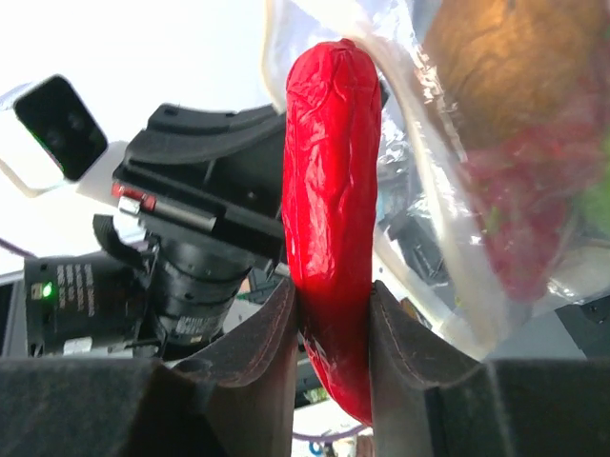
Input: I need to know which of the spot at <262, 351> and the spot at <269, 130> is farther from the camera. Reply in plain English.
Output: That would be the spot at <269, 130>.
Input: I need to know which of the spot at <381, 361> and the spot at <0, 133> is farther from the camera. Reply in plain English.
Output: That would be the spot at <0, 133>.
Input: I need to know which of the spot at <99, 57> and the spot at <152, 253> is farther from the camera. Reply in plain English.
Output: That would be the spot at <99, 57>.
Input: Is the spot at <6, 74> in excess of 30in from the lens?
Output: no
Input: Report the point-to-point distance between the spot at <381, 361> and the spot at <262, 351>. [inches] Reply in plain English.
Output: About 1.1in, straight-line.
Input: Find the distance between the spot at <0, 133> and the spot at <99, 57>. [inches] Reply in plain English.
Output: 13.5in
